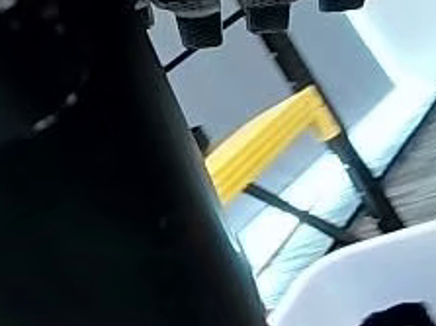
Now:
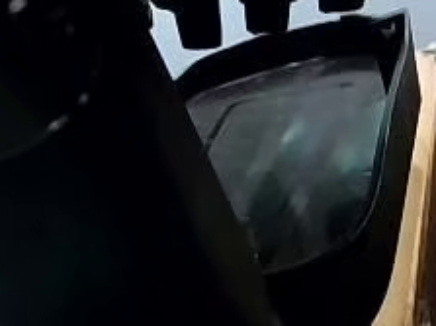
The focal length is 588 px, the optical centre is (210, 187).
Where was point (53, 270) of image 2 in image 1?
moved
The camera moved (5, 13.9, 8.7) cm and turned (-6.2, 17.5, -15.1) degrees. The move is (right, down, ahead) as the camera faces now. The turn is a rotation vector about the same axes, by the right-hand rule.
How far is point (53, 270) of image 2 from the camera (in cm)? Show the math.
Same point in image 1: it moved, so can't triangulate
Depth by eye: about 6.6 cm
